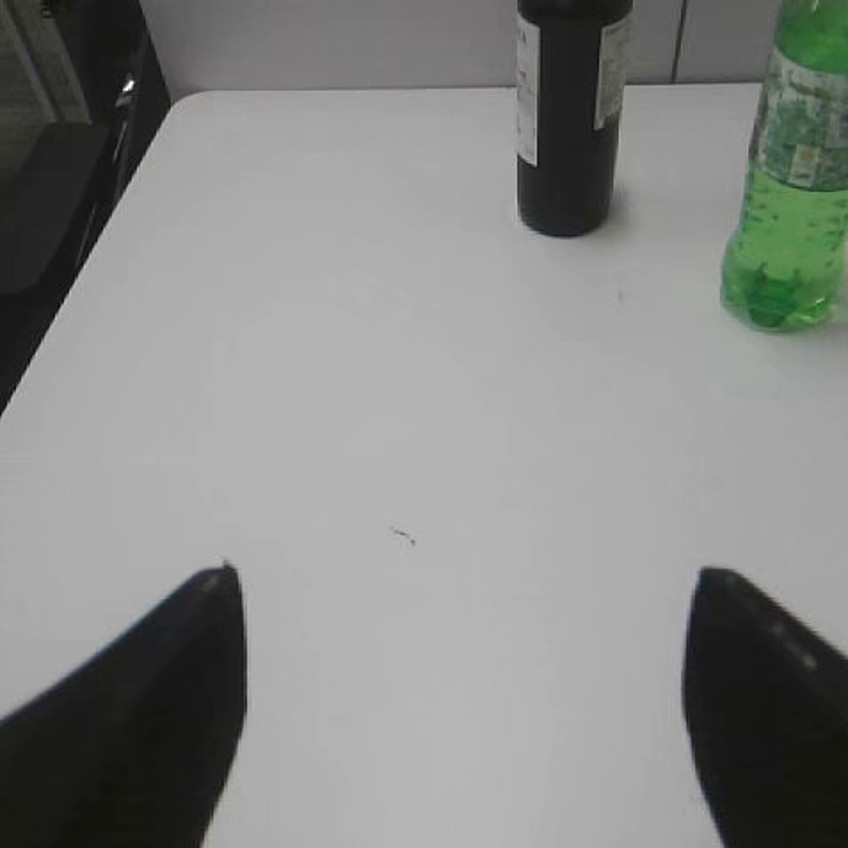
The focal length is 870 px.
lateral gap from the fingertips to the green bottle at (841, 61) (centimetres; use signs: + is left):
-15.3
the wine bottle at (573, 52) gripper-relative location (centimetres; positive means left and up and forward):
-6.0, 8.3, 37.5
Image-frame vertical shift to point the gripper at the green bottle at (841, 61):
up
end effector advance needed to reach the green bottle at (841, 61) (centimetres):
27.3
